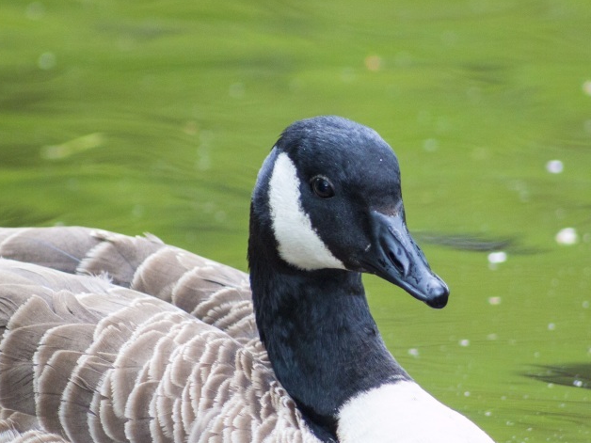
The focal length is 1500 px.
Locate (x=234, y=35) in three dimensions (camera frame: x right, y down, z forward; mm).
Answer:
(-650, -2000, 16175)

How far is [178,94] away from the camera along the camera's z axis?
47.1 feet

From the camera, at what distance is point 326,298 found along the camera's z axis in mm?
7412

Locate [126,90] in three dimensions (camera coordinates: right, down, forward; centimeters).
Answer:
(-162, -125, 1448)

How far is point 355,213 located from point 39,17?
1048cm

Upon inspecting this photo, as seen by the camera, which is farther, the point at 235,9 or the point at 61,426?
the point at 235,9

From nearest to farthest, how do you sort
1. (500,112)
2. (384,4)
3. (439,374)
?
(439,374) < (500,112) < (384,4)

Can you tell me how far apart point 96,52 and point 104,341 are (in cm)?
868

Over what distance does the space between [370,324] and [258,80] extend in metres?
7.41

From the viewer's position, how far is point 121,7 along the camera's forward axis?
56.1ft

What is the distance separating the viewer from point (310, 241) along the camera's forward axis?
7192 millimetres

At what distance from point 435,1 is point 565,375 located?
8.87 metres

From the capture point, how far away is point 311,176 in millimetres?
7136

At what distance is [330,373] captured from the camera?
7364 millimetres

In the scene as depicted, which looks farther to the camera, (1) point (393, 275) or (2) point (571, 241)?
(2) point (571, 241)

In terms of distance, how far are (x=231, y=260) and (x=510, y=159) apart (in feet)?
10.4

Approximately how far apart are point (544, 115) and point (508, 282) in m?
3.69

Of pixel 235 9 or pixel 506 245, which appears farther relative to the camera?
pixel 235 9

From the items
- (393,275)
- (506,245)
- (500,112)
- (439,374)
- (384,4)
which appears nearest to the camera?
(393,275)

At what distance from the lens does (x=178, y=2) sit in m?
17.3

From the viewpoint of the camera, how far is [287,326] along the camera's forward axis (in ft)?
24.5

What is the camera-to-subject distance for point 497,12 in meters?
16.8

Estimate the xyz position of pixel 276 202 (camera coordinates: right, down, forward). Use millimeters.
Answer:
(-93, -91, 7266)
